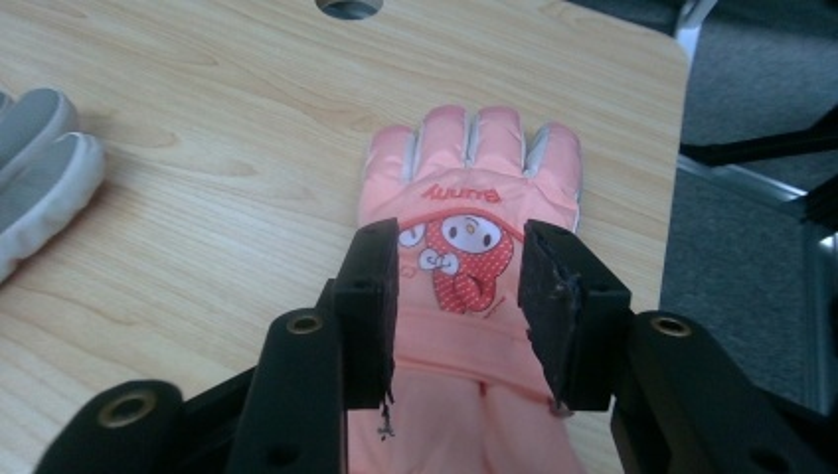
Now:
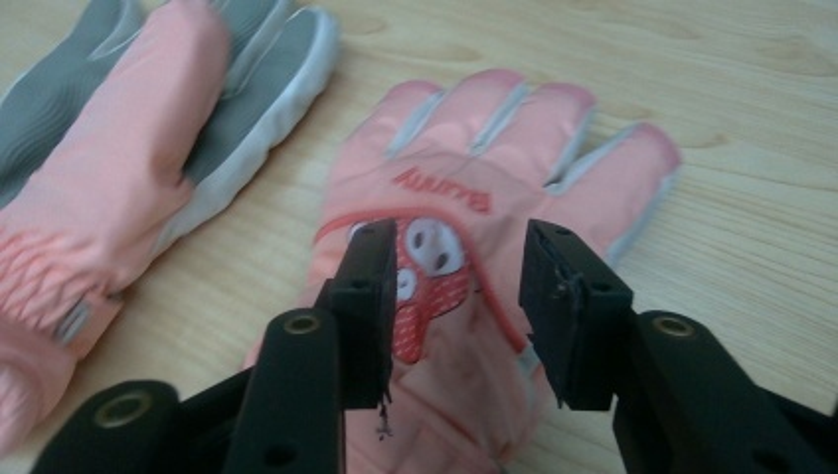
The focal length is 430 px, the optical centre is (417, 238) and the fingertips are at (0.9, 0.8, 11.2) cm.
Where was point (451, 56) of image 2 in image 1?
[229, 171]
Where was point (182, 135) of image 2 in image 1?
out of view
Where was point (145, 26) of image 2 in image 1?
out of view
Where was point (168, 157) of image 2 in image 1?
out of view
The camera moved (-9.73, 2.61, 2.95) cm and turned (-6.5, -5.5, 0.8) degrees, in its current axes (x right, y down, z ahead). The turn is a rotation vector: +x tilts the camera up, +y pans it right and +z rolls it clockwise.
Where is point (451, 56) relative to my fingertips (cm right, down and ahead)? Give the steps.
Match in image 1: (229, 171)
Lens distortion: small
Corrected for the turn = (229, 171) rotated by (6.5, 5.5, -0.8) degrees = (271, 126)
Parallax in x = 271 - 451 = -180 px
Pixels from centre = 271 - 417 = -146 px
Depth = (focal length * move right - pixels from centre * move ahead) / parallax = (430 * (-9.73) - (-146) * 2.95) / (-180) = (-4183.9 - (-430.7)) / (-180) = -3753.2 / (-180) = 20.9 cm
Right of the camera = (x - centre x) * depth / focal length = (451 - 417) * 20.9 / 430 = 1.7 cm
Down from the camera = (y - centre y) * depth / focal length = (56 - 238) * 20.9 / 430 = -8.8 cm
From the fingertips = (right, down, depth) - fingertips = (1.7, -8.8, 20.9) - (0.9, 0.8, 11.2) = (0.8, -9.6, 9.7) cm
Between the fingers? no
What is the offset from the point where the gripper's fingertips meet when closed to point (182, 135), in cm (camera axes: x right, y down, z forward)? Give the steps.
Match in image 1: out of view, so can't triangulate
Estimated depth ~ 14.6 cm
Right of the camera = (x - centre x) * depth / focal length = (182 - 417) * 14.6 / 430 = -8.0 cm
Down from the camera = (y - centre y) * depth / focal length = (135 - 238) * 14.6 / 430 = -3.5 cm
From the fingertips = (right, down, depth) - fingertips = (-8.0, -3.5, 14.6) - (0.9, 0.8, 11.2) = (-8.9, -4.3, 3.4) cm
Between the fingers? no
